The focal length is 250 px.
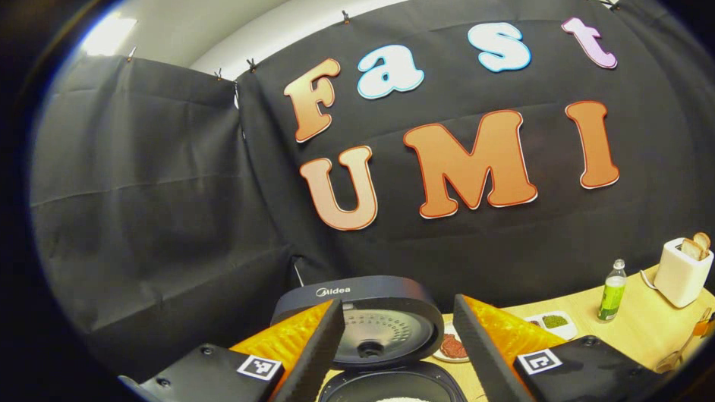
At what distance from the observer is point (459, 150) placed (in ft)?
2.098

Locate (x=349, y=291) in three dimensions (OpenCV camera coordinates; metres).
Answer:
(-0.010, 0.105, 0.232)

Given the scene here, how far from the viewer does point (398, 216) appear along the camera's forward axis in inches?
30.73

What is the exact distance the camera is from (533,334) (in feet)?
0.244

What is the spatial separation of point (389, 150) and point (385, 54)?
405 millimetres

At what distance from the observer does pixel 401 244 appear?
792mm

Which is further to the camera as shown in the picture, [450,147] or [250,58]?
[250,58]

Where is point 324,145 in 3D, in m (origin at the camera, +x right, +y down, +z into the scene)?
(-0.130, -0.239, 0.897)

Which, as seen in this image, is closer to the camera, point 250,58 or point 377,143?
point 377,143

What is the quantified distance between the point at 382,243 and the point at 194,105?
1060 mm

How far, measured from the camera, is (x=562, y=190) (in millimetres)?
503

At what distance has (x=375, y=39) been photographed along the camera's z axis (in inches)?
28.37

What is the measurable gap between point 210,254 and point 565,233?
1.149 m

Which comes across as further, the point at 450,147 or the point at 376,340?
the point at 450,147

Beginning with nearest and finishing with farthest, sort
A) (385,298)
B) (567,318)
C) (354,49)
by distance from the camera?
(385,298) < (567,318) < (354,49)

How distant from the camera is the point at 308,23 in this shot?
915 mm

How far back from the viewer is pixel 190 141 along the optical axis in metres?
0.790

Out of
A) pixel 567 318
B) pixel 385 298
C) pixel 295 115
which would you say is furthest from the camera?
pixel 295 115

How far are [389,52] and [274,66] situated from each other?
636 mm

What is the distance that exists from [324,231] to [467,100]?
2.587 ft

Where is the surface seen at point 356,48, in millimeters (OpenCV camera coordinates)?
(-28, -664, 765)

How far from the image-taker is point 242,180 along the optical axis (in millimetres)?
1015

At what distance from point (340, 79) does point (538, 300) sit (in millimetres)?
1145
